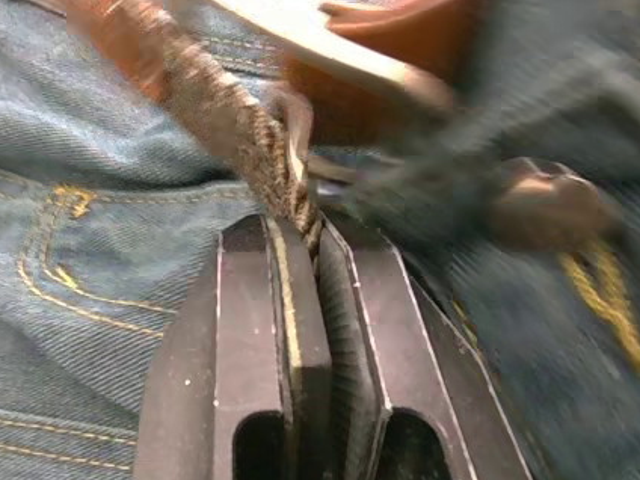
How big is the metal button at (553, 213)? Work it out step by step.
Actual size ≈ 1.2 cm
Edges: (549, 249), (559, 164)
Apparent size = √((559 - 549)² + (249 - 164)²) = 86 px
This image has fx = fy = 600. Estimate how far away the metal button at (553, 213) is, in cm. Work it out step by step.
Distance from the camera = focal length × actual size / apparent size = 600 × 1.2 / 86 = 8.4 cm
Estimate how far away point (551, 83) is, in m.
0.07
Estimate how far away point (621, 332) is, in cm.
7.6
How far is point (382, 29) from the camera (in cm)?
8.1
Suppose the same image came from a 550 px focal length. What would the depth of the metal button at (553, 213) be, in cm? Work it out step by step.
Distance from the camera = focal length × actual size / apparent size = 550 × 1.2 / 86 = 7.7 cm
